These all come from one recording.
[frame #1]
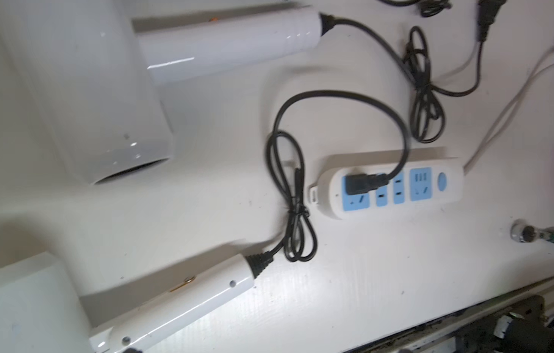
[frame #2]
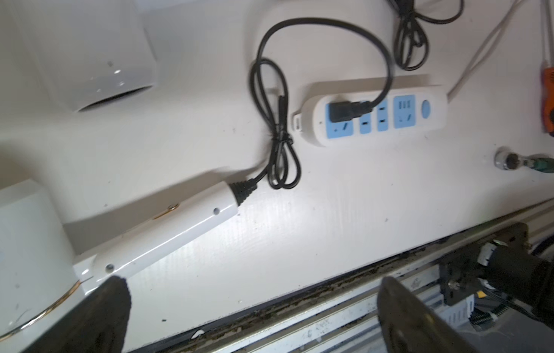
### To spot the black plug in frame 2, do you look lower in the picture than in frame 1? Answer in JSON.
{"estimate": "no"}

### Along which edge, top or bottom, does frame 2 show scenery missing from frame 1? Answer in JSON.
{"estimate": "bottom"}

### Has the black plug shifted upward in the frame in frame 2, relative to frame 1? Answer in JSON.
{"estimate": "yes"}

